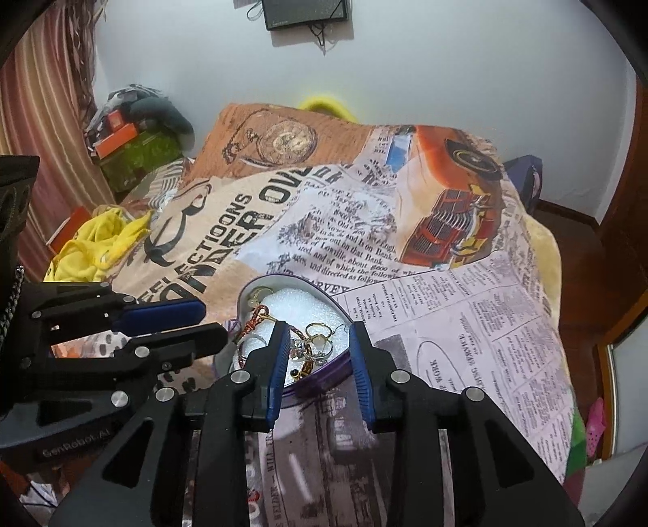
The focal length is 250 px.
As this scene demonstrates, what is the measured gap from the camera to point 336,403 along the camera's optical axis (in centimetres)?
15.1

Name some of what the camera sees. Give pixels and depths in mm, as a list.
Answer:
- pale stone (318, 337): 167 mm

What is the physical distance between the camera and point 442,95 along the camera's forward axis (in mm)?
900

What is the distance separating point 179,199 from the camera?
0.495 metres

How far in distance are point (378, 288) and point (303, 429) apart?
0.132m

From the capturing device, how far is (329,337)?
16.5 centimetres

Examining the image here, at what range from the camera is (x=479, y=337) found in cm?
16.2

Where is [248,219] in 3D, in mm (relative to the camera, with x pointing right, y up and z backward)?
(-80, 57, -287)

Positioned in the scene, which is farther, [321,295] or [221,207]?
[221,207]

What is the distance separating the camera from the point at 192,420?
63mm

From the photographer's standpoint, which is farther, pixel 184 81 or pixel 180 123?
pixel 180 123

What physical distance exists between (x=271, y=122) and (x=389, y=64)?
85.7cm

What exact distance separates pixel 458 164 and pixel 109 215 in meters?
0.866

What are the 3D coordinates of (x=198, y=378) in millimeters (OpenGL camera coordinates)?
(-95, -89, -172)

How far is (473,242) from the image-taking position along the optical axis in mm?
261

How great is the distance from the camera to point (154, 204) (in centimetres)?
79.1

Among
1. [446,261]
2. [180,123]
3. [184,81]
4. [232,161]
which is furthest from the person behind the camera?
[180,123]

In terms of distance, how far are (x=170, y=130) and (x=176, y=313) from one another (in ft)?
5.700
